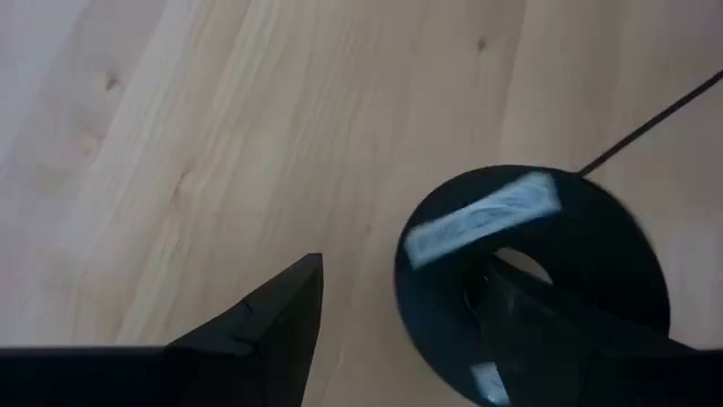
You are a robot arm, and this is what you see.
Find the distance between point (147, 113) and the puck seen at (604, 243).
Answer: 0.179 m
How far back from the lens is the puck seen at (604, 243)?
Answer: 0.098 m
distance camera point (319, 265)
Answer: 0.097 m
